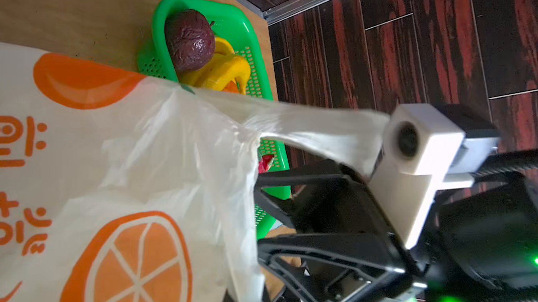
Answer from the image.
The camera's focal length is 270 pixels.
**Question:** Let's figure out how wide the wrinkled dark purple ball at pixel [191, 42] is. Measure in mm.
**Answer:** 64 mm.

